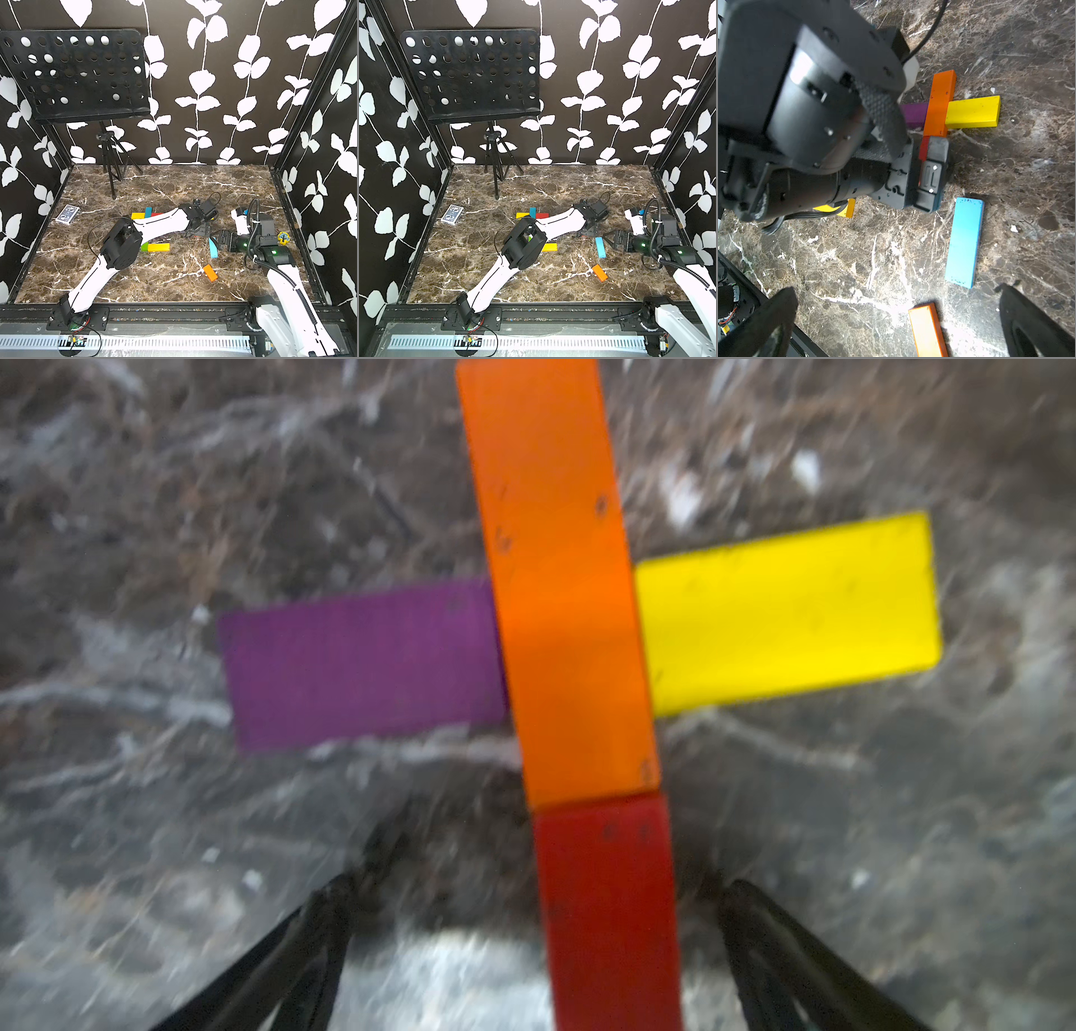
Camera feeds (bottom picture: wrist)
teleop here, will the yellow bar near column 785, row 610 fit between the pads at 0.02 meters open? no
